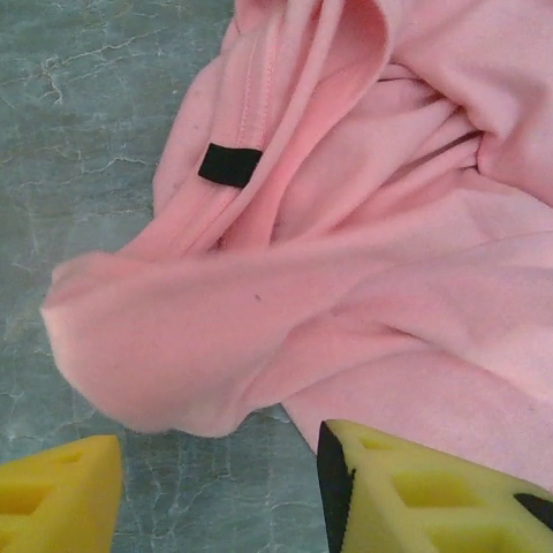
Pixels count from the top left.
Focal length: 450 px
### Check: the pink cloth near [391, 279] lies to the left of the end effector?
no

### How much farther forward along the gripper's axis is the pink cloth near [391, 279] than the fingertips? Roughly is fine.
9 cm

